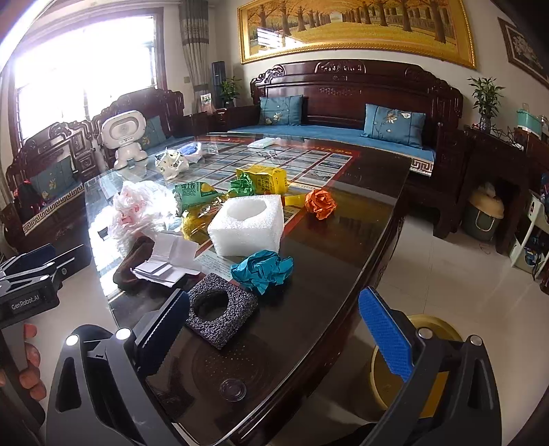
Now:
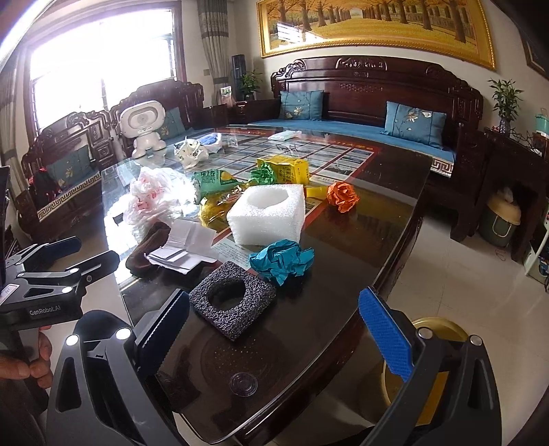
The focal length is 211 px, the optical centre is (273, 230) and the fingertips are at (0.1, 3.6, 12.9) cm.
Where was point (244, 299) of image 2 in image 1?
[227, 309]
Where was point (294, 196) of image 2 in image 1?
[272, 207]
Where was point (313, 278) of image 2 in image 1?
[294, 285]
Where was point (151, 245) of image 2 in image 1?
[136, 259]
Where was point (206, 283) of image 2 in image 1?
[191, 295]
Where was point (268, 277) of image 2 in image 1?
[250, 287]
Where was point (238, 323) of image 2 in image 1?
[223, 332]
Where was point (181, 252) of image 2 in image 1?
[165, 266]
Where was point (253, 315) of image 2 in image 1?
[237, 324]
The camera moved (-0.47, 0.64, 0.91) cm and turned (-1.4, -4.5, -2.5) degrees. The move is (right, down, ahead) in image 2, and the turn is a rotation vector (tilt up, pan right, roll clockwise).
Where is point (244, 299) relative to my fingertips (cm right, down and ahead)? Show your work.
Match in image 1: (227, 309)
Lens distortion: small
Without the rotation = (227, 309) rotated by (1.4, 4.5, 2.5) degrees = (241, 300)
Parallax in x = 241 - 244 = -3 px, too small to triangulate
Depth by eye ≈ 19.0 cm
Right of the camera ≈ -2.7 cm
Down from the camera ≈ 6.4 cm
Offset = (right, down, depth) - fingertips = (-2.7, 6.4, 19.0) - (0.1, 3.6, 12.9) = (-2.8, 2.8, 6.1) cm
Between the fingers? no
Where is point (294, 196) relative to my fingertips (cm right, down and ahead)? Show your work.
Match in image 1: (272, 207)
Lens distortion: small
Without the rotation = (272, 207) rotated by (1.4, 4.5, 2.5) degrees = (290, 202)
Parallax in y = 202 - 196 = 6 px, too small to triangulate
Depth by eye ≈ 26.3 cm
Right of the camera = (x - centre x) × depth / focal length = (294 - 273) × 26.3 / 211 = 2.6 cm
Down from the camera = (y - centre y) × depth / focal length = (196 - 230) × 26.3 / 211 = -4.2 cm
Offset = (right, down, depth) - fingertips = (2.6, -4.2, 26.3) - (0.1, 3.6, 12.9) = (2.5, -7.8, 13.4) cm
Between the fingers? no
